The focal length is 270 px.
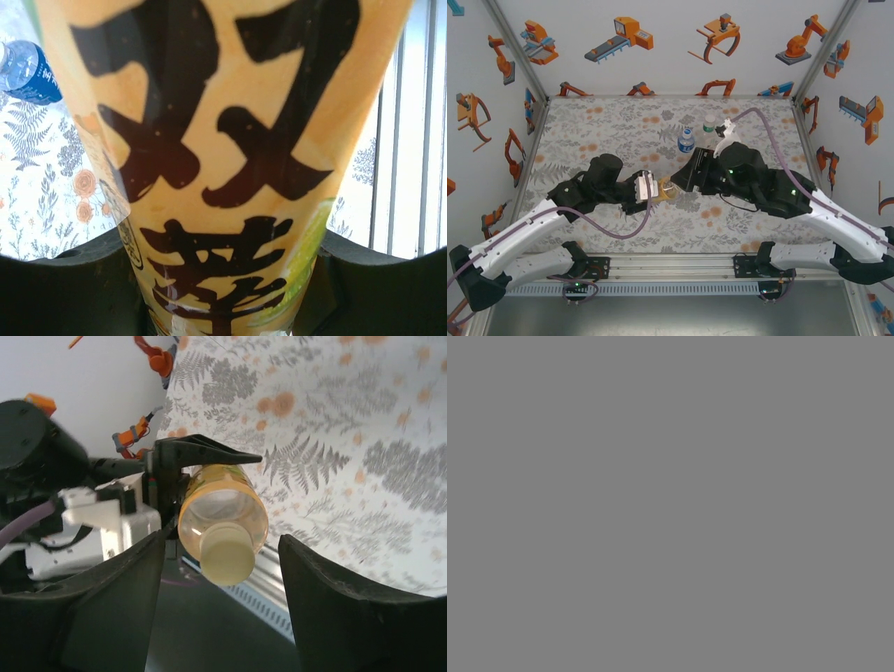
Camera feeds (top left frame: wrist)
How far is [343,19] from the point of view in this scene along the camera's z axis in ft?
0.137

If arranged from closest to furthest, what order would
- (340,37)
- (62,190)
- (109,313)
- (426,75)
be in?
(340,37), (109,313), (426,75), (62,190)

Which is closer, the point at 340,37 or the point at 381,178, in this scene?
the point at 340,37

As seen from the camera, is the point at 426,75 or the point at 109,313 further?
the point at 426,75

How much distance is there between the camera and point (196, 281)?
2.73 inches

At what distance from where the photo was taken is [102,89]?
0.047m

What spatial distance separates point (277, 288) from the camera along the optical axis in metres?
0.076

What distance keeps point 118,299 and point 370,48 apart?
8.1 cm

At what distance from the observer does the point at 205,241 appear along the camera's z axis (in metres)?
0.062

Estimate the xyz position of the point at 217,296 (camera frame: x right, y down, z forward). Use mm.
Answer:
(-1, 34, 72)

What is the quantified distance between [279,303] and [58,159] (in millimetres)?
428

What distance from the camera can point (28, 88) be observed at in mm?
292

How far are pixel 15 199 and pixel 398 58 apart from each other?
568 mm

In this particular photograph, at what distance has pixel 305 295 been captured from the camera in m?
0.087

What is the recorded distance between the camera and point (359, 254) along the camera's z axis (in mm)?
75

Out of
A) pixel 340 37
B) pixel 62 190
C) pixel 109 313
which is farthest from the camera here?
pixel 62 190

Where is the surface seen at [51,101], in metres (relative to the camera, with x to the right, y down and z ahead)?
(-0.203, -0.080, 0.326)

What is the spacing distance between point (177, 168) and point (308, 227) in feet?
0.117

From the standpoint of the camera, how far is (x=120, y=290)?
75 mm

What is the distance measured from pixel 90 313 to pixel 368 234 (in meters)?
0.309

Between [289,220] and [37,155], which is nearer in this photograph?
[289,220]

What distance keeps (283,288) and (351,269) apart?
0.022 meters

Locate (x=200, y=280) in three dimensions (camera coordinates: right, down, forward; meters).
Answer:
(-0.005, 0.028, 0.069)
